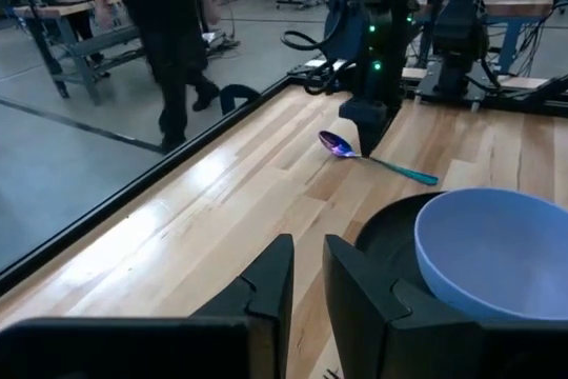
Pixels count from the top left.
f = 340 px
> Determine, in the wrist camera frame, whether the TCP must shift up or down to point straight at the bowl at x=516, y=262.
[A] down
[B] up
[A]
> How far is the black plate at x=386, y=241 from where the fingertips are?
[A] 30.3 cm
[B] 44.8 cm
[A]
> Give the along-axis distance from the fingertip plane to the bowl at x=516, y=262.
[A] 19.4 cm
[B] 12.7 cm
[A]
> Could you work out how far sideways the hand must move to line up with the bowl at x=516, y=262?
[A] 22.1 cm left
[B] 22.1 cm right
[B]
